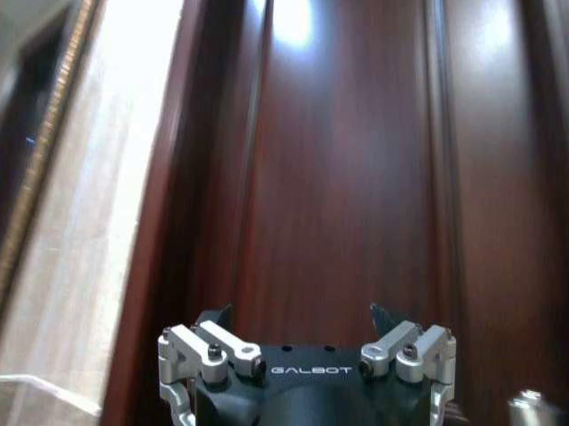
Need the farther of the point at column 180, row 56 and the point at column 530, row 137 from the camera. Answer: The point at column 180, row 56 lies farther out.
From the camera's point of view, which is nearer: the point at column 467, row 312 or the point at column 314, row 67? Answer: The point at column 467, row 312 is closer.
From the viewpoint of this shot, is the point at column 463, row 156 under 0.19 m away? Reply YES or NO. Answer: NO.
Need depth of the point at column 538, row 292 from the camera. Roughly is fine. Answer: Its depth is about 0.28 m.
